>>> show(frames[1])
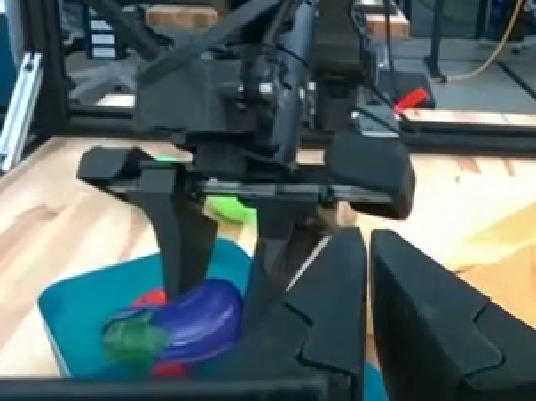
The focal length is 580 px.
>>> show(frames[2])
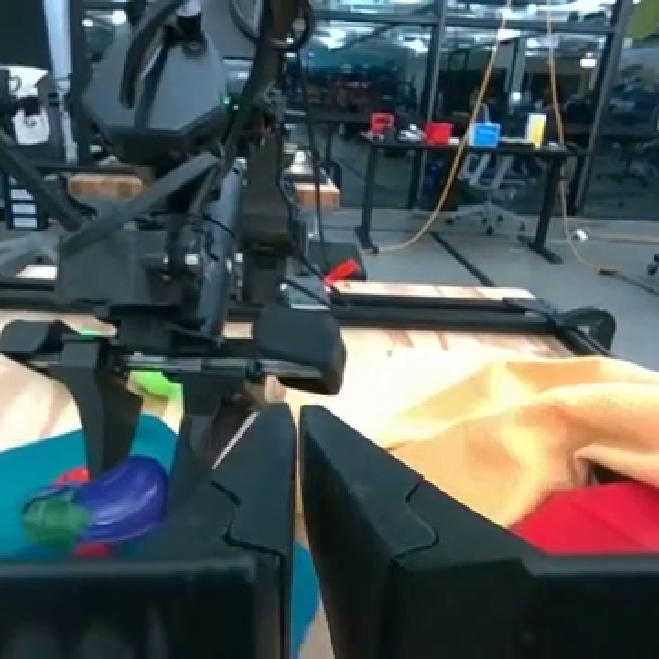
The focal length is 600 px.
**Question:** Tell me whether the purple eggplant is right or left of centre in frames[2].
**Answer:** left

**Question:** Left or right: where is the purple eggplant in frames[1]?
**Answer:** left

